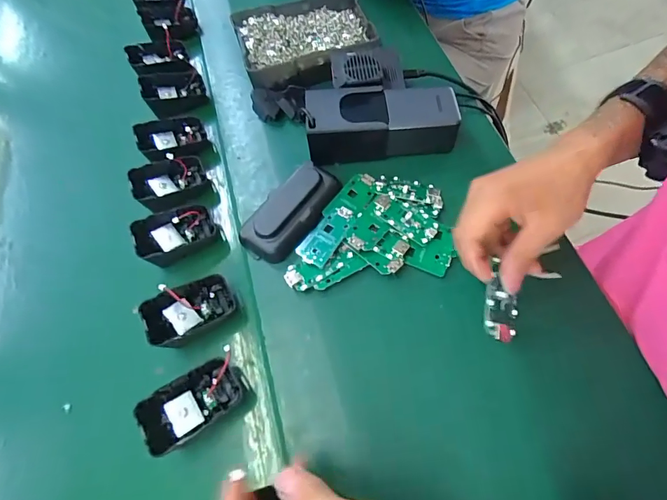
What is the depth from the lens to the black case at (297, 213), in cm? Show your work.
Edge pixels: (326, 170), (255, 255)
True size parallel to the image plane ≈ 10.7 cm
Size in the image = √((326 - 255)² + (255 - 170)²) = 111 px
Focal length ≈ 400 px
Distance = focal length × true size / size in the image = 400 × 10.7 / 111 = 38.6 cm
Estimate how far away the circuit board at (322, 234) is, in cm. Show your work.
Edge pixels: (352, 210), (305, 263)
True size parallel to the image plane ≈ 6.7 cm
Size in the image = √((352 - 305)² + (263 - 210)²) = 71 px
Distance = focal length × true size / size in the image = 400 × 6.7 / 71 = 37.7 cm
